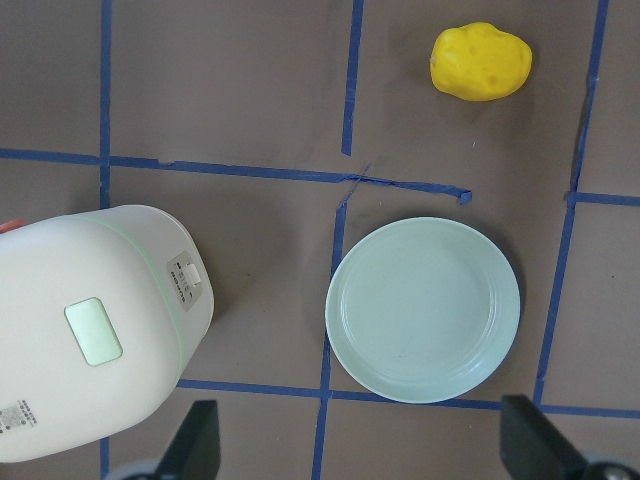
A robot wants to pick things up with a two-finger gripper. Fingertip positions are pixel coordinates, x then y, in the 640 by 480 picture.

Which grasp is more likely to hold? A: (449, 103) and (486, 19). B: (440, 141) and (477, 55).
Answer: A

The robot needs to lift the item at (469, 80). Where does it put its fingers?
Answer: [[459, 109], [493, 20]]

